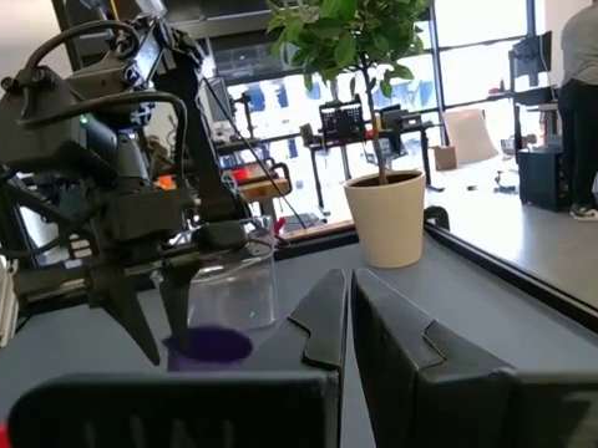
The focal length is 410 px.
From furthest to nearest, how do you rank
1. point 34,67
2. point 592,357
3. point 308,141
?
point 308,141
point 592,357
point 34,67

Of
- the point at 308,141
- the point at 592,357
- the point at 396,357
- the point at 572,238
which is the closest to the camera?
the point at 396,357

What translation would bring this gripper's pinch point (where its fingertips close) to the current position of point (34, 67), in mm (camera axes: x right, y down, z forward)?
(-202, -130, 185)

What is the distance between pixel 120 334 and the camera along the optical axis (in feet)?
2.14

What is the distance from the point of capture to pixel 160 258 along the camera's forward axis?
34.4 centimetres

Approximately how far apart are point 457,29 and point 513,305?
5.50 m

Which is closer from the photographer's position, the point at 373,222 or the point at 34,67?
the point at 34,67

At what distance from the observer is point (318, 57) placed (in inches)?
23.21

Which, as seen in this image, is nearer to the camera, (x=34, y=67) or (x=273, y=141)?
(x=34, y=67)

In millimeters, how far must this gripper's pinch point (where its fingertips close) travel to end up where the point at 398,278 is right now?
554

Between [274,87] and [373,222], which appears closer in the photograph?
[373,222]

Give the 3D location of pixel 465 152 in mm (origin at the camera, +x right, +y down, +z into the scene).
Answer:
(2217, -954, 5294)

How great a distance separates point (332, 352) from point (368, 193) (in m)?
0.61

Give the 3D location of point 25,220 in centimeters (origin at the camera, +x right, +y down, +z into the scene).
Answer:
(-52.7, -0.6, 80.3)

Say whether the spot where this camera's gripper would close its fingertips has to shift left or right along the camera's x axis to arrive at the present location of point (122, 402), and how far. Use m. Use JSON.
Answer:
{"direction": "left", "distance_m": 0.031}

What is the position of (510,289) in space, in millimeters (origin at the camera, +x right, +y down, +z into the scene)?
(281, 87, 524)

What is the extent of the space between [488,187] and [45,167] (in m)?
5.72

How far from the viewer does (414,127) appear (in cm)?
500.7

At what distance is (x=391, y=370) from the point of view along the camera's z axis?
69 millimetres

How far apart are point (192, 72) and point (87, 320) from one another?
47.0 centimetres

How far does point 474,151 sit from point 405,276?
5.27m

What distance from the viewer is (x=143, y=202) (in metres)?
0.32

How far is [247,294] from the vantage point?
1.868ft

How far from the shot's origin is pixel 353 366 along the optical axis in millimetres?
413

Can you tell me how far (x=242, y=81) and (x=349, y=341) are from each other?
15.887 ft

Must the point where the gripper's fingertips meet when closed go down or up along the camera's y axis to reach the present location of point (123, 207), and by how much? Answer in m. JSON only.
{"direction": "up", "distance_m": 0.032}

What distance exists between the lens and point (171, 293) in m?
0.35
